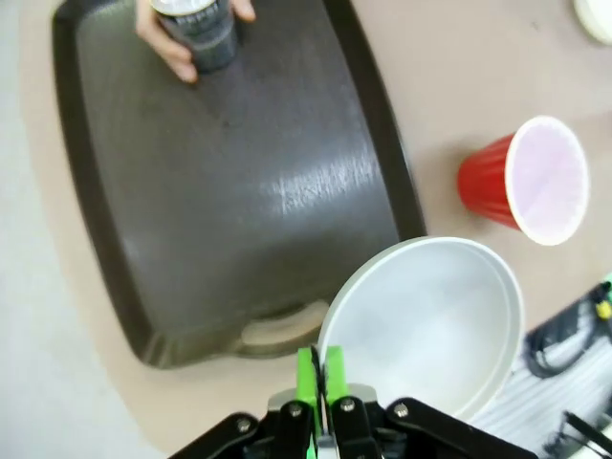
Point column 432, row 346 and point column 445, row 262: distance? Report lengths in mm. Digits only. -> 45
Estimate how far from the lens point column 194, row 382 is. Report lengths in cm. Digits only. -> 31.6
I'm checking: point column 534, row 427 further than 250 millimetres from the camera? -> Yes.
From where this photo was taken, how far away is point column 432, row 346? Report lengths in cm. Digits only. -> 15.9
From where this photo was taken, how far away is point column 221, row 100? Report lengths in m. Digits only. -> 0.287
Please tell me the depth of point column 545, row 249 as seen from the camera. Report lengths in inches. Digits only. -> 13.5
